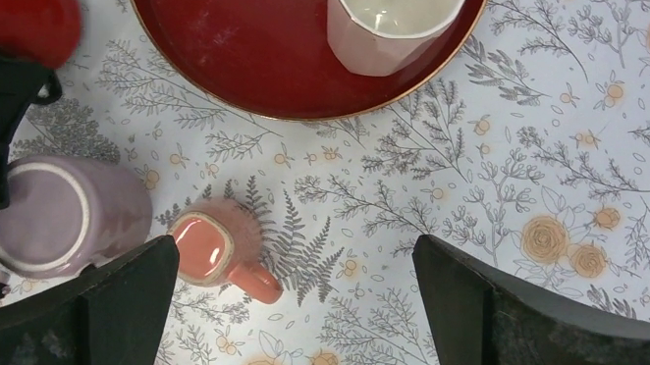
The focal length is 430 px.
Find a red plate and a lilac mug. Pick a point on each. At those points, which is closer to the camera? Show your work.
Red plate: pixel (221, 40), depth ≈ 35.6 cm
Lilac mug: pixel (62, 215), depth ≈ 27.2 cm
Comparison: 27.2 < 35.6
Closer to the camera: lilac mug
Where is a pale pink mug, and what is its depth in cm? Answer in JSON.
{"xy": [398, 6], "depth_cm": 32.5}
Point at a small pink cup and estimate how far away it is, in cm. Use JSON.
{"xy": [216, 254], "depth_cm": 26.8}
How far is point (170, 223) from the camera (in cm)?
35.6
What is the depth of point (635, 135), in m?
0.353
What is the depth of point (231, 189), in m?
0.357
